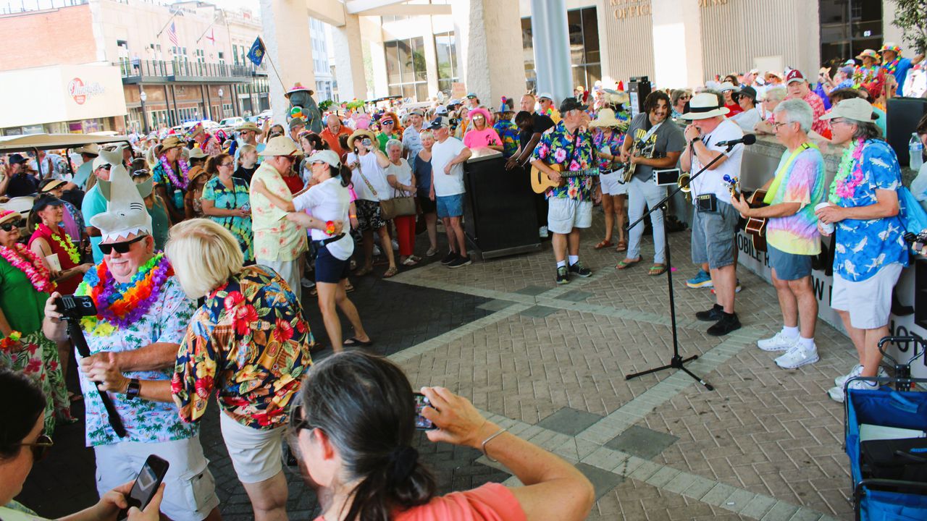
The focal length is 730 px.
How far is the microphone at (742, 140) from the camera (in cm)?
538.7
